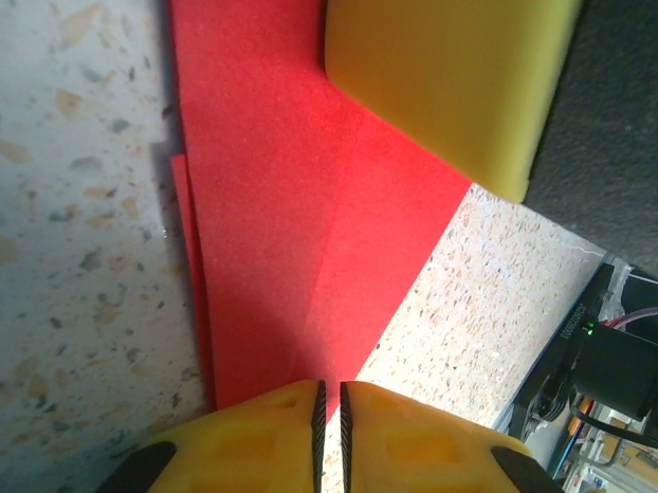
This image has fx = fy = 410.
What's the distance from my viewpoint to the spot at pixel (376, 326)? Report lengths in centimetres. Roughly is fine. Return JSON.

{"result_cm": 11}

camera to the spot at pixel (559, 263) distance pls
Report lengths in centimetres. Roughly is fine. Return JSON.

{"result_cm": 26}

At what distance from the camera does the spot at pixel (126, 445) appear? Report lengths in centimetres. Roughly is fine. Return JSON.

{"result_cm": 7}

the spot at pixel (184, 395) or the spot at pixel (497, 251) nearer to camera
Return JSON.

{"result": "spot at pixel (184, 395)"}

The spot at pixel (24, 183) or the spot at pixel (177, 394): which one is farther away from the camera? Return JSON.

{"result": "spot at pixel (177, 394)"}

